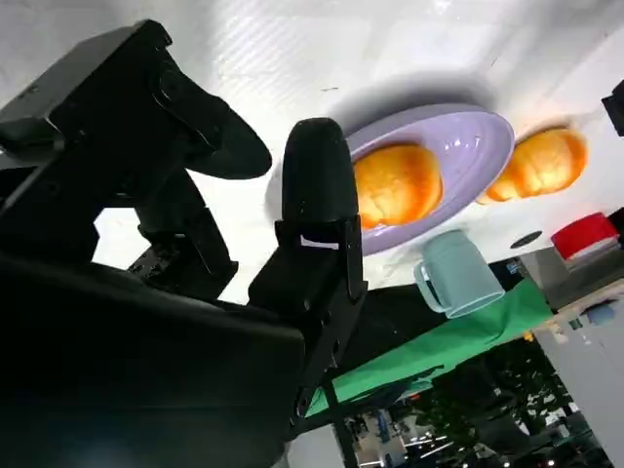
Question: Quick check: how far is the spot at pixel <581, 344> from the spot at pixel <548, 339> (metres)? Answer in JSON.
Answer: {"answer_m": 0.210}

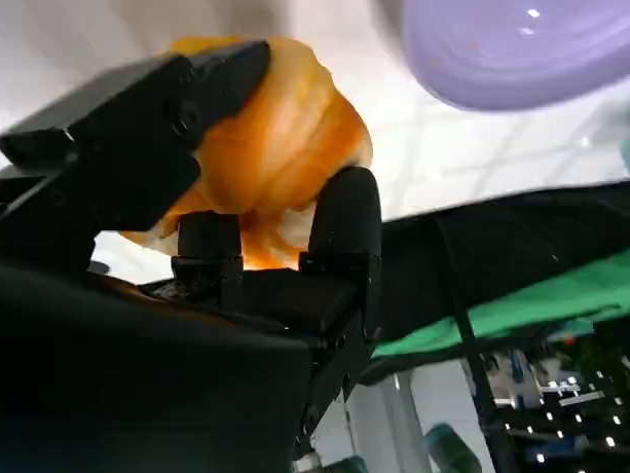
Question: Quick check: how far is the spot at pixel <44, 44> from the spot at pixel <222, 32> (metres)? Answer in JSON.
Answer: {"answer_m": 0.074}

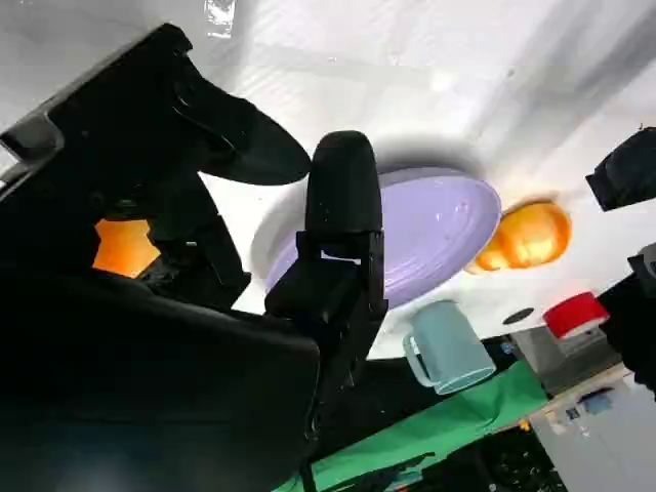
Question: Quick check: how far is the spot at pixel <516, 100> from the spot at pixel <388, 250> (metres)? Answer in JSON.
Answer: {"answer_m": 0.153}

